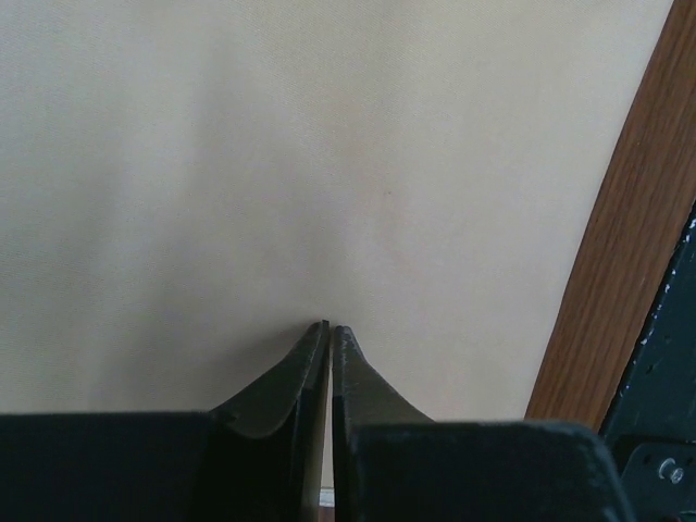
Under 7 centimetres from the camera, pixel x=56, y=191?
no

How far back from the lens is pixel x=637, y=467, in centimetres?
roughly 23.4 centimetres

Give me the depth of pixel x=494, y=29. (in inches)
roughly 5.7 inches

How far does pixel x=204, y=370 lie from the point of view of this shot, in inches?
roughly 5.5 inches

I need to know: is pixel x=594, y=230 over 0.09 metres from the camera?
yes

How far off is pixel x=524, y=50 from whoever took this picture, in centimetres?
roughly 15.1 centimetres

